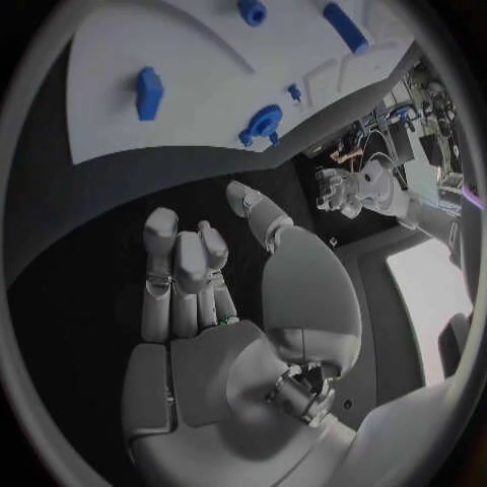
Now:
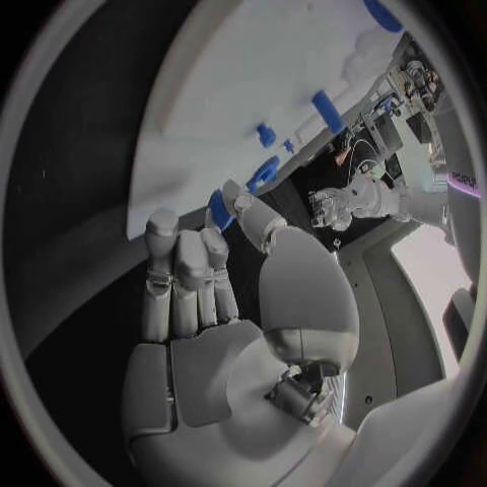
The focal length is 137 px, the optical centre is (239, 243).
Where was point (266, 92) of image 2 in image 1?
out of view
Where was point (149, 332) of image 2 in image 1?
on the gripper
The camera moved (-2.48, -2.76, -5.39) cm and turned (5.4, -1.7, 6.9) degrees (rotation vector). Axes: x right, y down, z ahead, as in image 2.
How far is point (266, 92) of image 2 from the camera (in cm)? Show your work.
Match in image 1: out of view, so can't triangulate
Estimated depth ≈ 6.7 cm
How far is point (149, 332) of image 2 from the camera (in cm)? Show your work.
Match in image 1: it moves with the camera, so can't triangulate
Estimated depth ≈ 6.7 cm
